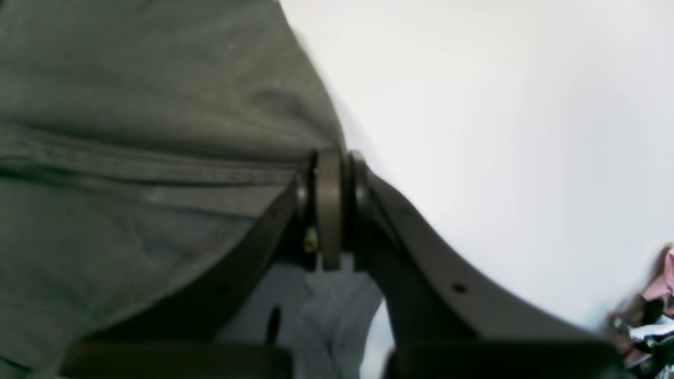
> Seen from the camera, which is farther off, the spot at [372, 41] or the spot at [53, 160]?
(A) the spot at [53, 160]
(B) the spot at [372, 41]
(B) the spot at [372, 41]
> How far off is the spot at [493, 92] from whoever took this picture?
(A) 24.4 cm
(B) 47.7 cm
(A) 24.4 cm
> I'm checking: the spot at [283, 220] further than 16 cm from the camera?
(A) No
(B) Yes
(A) No
